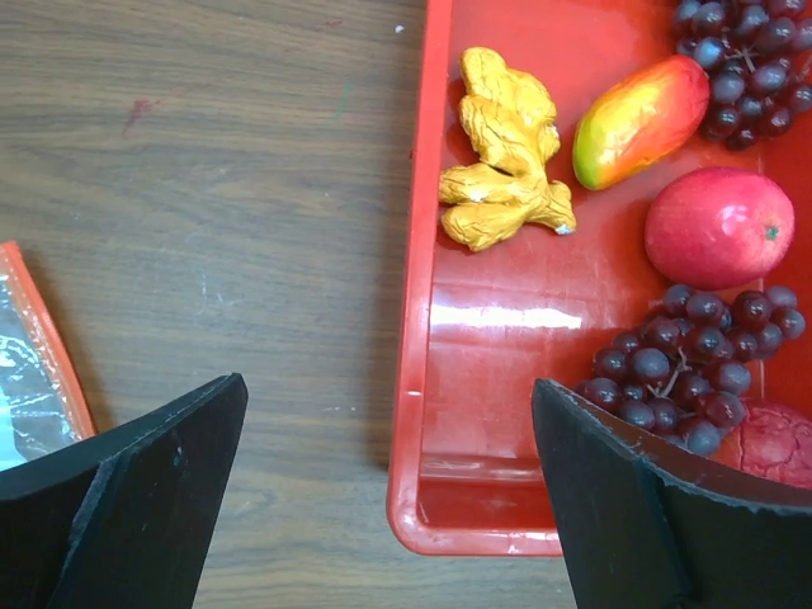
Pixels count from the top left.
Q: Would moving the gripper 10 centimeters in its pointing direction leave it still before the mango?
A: Yes
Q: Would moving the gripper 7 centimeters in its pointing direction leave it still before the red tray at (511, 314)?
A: Yes
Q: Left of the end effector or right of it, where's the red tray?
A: Right
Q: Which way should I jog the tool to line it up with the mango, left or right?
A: Right
